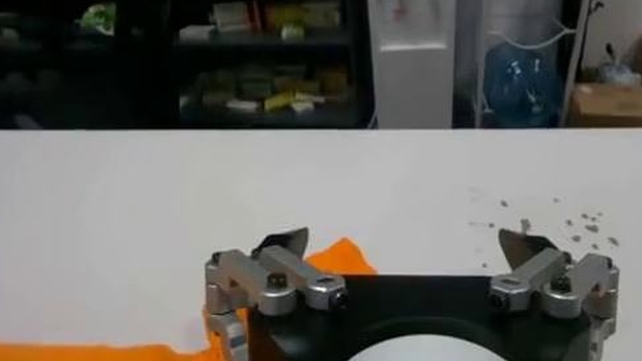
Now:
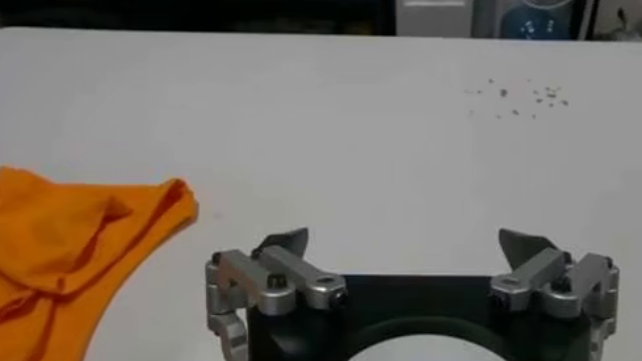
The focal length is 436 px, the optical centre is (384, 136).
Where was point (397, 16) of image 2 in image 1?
[373, 62]
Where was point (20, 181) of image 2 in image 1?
out of view
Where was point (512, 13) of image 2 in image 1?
[496, 52]
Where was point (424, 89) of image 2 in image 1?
[416, 223]
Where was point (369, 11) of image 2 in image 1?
[343, 54]
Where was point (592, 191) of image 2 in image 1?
out of view
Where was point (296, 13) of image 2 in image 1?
[264, 59]
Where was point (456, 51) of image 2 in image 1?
[452, 152]
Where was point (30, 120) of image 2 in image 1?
out of view
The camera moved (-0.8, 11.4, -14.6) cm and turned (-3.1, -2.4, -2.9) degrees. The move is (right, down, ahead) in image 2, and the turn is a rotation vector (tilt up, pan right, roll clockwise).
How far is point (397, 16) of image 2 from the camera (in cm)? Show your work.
Match in image 1: (373, 62)
Lens distortion: small
Without the rotation = (373, 62) rotated by (3.1, 2.4, 2.9) degrees = (396, 37)
Parallax in y = 37 − 16 = 21 px
Pixels from centre = 37 − 136 = -99 px
Depth = (focal length × move down − pixels from centre × move ahead) / parallax = (436 × 11.4 − (-99) × (-14.6)) / 21 = (4970.4 − 1445.4) / 21 = 3525 / 21 = 167.9 cm
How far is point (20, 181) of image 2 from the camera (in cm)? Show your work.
Match in image 1: out of view, so can't triangulate
Depth by eye ≈ 40.6 cm
